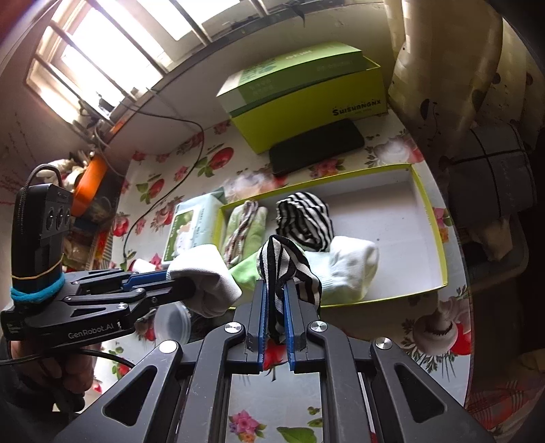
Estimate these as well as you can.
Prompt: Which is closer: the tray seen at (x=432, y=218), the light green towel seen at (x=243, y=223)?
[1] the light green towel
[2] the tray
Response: 2

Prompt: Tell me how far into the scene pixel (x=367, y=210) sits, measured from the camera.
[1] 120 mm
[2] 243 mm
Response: 2

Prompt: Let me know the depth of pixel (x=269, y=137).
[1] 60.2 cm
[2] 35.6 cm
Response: 2

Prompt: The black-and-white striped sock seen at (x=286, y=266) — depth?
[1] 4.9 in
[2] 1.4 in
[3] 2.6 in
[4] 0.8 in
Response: 1

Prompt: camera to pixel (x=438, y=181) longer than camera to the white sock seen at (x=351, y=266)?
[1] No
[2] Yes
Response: 2

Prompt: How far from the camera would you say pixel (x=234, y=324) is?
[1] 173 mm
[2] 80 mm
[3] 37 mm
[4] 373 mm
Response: 2

